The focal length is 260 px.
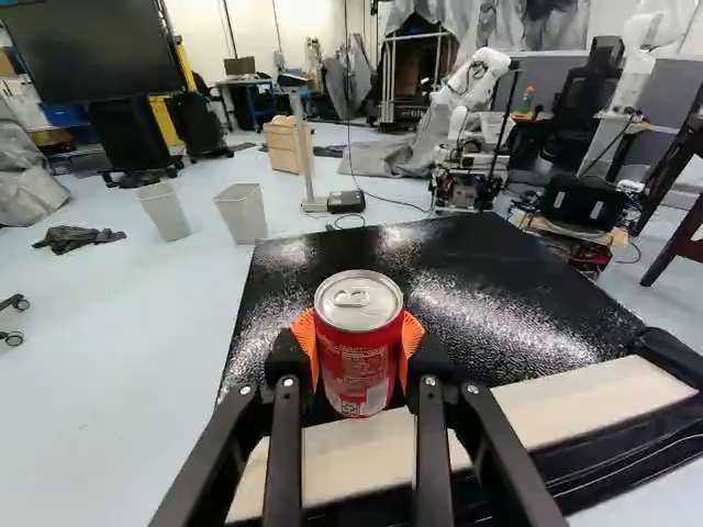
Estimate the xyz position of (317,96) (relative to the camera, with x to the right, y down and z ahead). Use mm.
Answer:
(-1116, -4525, 6632)

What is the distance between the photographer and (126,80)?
2.572 meters

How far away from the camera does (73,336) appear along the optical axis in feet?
4.437

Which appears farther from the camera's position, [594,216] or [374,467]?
[594,216]

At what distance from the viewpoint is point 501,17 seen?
257.4cm

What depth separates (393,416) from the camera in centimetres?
22.4

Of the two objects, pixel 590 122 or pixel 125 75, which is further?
pixel 125 75

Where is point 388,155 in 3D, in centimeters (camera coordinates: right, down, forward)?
(34.8, -157.2, 346.8)

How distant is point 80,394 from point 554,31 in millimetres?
4925

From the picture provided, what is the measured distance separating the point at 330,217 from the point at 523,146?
1956mm

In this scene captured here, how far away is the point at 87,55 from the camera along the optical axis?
2.389 meters

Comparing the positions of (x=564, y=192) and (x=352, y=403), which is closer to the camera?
(x=352, y=403)

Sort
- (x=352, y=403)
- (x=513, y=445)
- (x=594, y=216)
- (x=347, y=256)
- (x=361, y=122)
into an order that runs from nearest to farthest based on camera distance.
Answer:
1. (x=513, y=445)
2. (x=352, y=403)
3. (x=347, y=256)
4. (x=594, y=216)
5. (x=361, y=122)

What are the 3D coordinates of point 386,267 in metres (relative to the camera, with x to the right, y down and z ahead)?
(0.036, -0.010, 0.396)

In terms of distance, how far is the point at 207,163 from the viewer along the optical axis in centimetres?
407.0

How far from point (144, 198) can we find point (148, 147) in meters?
1.891

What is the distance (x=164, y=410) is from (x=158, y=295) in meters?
0.831

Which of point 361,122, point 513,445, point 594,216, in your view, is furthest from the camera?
point 361,122

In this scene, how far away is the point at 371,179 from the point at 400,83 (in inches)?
113.63

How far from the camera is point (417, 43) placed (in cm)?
406.2

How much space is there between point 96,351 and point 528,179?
3656mm

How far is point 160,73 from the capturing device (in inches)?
102.21

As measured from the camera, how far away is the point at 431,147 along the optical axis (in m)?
2.846
